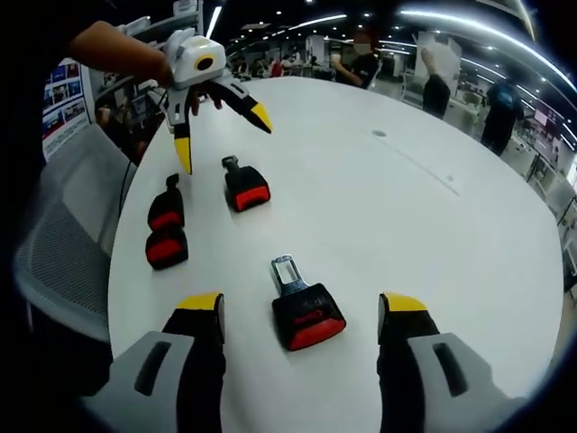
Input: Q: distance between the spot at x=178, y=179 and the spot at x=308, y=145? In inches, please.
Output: ~10.7 in
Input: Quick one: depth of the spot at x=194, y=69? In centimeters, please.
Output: 16.8 cm or so.
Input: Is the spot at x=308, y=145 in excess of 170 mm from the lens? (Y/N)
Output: Y.
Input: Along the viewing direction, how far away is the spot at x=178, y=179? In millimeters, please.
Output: Maybe 315 mm.
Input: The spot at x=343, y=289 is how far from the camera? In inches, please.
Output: About 6.7 in.
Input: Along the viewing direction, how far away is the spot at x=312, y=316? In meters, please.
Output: I'd say 0.129 m.
